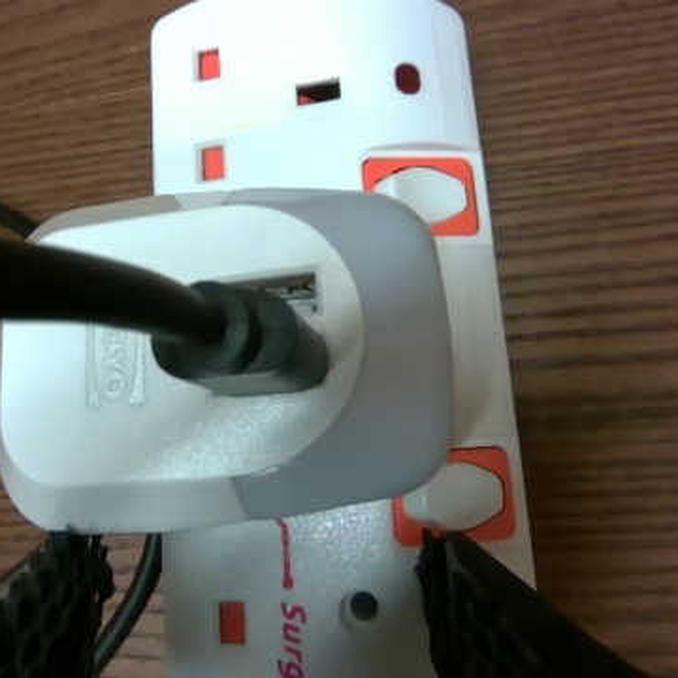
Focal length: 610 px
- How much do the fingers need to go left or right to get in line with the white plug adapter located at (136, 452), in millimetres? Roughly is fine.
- left: 18mm
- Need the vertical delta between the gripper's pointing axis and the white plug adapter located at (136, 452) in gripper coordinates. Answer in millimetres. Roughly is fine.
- up: 24mm
